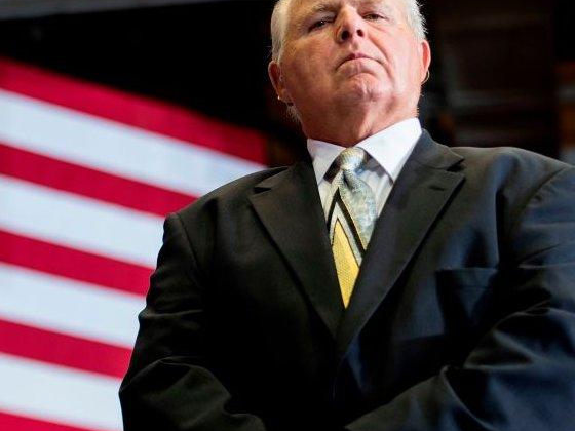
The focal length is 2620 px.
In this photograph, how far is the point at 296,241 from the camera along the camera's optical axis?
3149 mm

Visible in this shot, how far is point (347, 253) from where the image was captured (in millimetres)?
3144

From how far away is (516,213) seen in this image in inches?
120

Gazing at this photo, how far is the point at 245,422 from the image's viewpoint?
9.67 feet

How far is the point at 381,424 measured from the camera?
2.74 m

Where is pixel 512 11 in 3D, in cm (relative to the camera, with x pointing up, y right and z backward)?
(83, 92, -1075)

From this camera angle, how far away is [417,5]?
3658mm

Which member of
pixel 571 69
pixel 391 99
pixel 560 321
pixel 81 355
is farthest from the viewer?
pixel 571 69

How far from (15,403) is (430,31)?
4.34 metres

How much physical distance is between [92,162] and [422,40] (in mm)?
5015

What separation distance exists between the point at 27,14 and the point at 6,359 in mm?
2175

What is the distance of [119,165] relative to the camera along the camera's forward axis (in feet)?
28.3

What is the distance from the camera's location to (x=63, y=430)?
26.0 feet

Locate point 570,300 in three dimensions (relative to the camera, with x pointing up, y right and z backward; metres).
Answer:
(-0.09, 0.31, -2.87)

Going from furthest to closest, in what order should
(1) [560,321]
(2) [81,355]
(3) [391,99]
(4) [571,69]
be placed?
(4) [571,69]
(2) [81,355]
(3) [391,99]
(1) [560,321]

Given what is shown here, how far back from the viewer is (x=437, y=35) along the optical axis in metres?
10.8

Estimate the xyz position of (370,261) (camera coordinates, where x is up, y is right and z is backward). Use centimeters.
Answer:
(-5, 9, -300)

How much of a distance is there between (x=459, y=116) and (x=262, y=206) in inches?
341

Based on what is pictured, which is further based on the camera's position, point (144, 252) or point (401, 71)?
point (144, 252)

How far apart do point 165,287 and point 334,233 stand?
0.24 m

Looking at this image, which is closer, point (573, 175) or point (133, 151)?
point (573, 175)

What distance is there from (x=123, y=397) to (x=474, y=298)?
0.48 m
